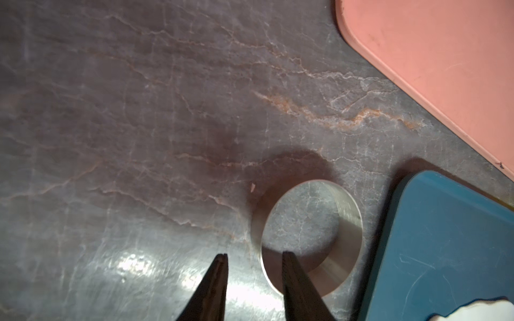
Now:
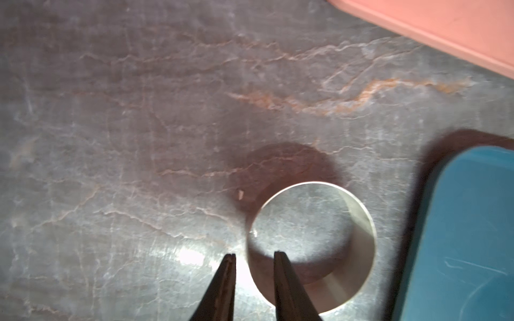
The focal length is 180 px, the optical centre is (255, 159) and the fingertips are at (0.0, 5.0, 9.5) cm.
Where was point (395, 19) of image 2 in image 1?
[388, 66]
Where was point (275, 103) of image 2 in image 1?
[292, 109]
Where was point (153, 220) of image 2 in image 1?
[160, 204]
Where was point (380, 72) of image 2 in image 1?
[370, 103]
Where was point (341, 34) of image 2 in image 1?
[348, 66]
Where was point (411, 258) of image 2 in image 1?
[380, 254]
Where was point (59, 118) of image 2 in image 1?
[65, 76]
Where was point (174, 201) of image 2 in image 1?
[187, 186]
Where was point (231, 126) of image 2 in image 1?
[253, 122]
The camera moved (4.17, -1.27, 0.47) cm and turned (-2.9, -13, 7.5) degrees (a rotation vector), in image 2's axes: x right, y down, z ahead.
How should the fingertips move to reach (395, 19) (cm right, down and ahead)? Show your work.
Match in image 1: (388, 66)
Lens distortion: small
Corrected for the turn = (388, 66) rotated by (2.9, 13, -7.5) degrees = (453, 6)
Shift in x = 453 - 395 = 58 px
Pixels from centre = 453 - 255 = 198 px
Depth = (focal length * move right - pixels from centre * move ahead) / shift = (180 * 4.17 - 198 * 0.47) / 58 = (750.6 - 93.06) / 58 = 657.54 / 58 = 11.3 cm
Right of the camera ≈ 8.8 cm
Down from the camera ≈ -8.2 cm
Offset = (right, down, depth) - fingertips = (8.8, -8.2, 11.3) - (0.0, 5.0, 9.5) = (8.8, -13.2, 1.8) cm
Between the fingers? no
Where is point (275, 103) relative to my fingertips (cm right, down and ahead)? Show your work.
Match in image 1: (292, 109)
Lens distortion: small
Corrected for the turn = (292, 109) rotated by (2.9, 13, -7.5) degrees = (330, 87)
Shift in x = 330 - 275 = 55 px
Pixels from centre = 330 - 255 = 75 px
Depth = (focal length * move right - pixels from centre * move ahead) / shift = (180 * 4.17 - 75 * 0.47) / 55 = (750.6 - 35.25) / 55 = 715.35 / 55 = 13.0 cm
Right of the camera ≈ 1.4 cm
Down from the camera ≈ -3.8 cm
Offset = (right, down, depth) - fingertips = (1.4, -3.8, 13.0) - (0.0, 5.0, 9.5) = (1.4, -8.8, 3.5) cm
Between the fingers? no
